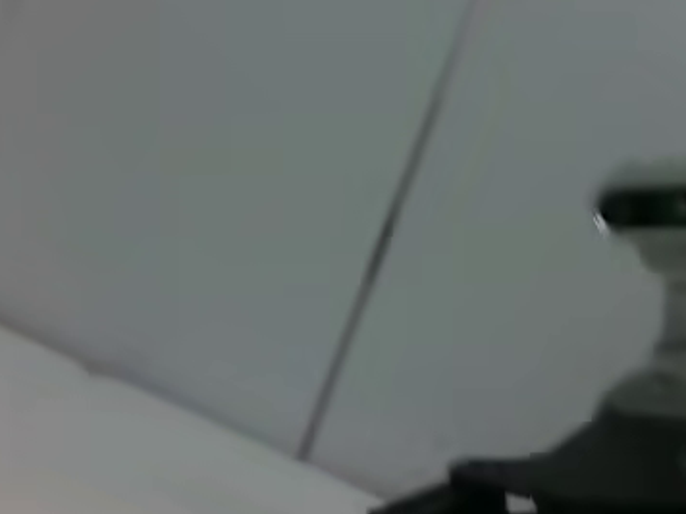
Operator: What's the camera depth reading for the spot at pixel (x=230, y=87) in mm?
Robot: About 924 millimetres.
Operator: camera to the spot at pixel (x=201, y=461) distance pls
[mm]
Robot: About 820 millimetres.
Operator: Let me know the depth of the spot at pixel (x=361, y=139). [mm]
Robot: About 891 millimetres.
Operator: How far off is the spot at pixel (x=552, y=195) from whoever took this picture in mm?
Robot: About 848 millimetres.
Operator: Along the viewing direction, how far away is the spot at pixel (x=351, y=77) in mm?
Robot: About 893 millimetres.
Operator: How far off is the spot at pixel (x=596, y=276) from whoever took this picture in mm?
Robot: About 842 millimetres.
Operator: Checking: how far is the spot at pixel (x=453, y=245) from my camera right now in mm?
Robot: About 872 millimetres.
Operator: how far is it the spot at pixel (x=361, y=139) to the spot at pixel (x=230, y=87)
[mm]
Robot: About 118 millimetres.
